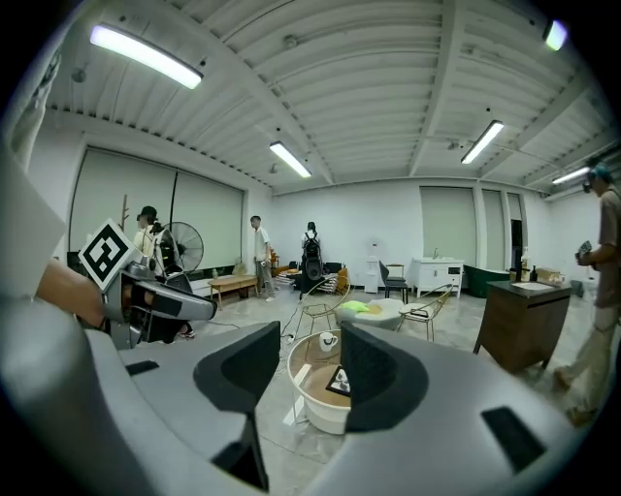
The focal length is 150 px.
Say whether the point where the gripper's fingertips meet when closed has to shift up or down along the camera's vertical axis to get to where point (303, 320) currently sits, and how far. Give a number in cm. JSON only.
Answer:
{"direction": "down", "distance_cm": 89.6}

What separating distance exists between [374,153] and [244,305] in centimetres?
364.4

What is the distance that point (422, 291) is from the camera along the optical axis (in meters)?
2.445

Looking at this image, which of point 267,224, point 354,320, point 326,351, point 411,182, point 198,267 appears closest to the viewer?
point 326,351

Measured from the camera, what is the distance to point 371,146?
7.033ft

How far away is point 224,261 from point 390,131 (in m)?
4.006

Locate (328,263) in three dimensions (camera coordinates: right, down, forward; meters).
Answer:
(0.432, 0.307, 3.542)

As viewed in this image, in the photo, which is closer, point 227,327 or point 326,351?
point 326,351

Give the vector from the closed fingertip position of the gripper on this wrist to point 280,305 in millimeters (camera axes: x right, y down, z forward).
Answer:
(-506, 880, 2294)

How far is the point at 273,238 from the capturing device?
13.856 ft

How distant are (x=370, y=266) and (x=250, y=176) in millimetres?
3548

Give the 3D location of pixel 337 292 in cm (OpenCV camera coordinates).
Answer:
(57.2, 88.2, 307.6)

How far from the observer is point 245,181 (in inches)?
123.86

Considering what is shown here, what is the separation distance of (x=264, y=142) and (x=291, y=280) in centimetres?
276.8

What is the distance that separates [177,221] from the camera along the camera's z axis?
2.018 m

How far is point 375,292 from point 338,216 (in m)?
1.975

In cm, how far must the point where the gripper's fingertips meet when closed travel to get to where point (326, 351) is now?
78.5

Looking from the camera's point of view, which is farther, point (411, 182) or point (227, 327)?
point (411, 182)

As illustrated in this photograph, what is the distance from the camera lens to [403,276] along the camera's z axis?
2722 millimetres

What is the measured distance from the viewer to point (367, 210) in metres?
3.242

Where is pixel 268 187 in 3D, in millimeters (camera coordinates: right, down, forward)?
(-1218, -1843, 3908)

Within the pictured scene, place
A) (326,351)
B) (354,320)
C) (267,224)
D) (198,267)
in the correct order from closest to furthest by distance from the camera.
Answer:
(326,351) < (354,320) < (198,267) < (267,224)

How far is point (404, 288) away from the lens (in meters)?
2.017

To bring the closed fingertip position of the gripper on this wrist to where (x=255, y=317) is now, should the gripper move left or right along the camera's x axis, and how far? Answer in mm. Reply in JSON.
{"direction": "left", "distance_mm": 789}

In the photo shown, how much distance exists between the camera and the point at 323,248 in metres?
3.675

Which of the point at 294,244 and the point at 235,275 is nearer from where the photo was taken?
the point at 235,275

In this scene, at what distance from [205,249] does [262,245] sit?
1.237 meters
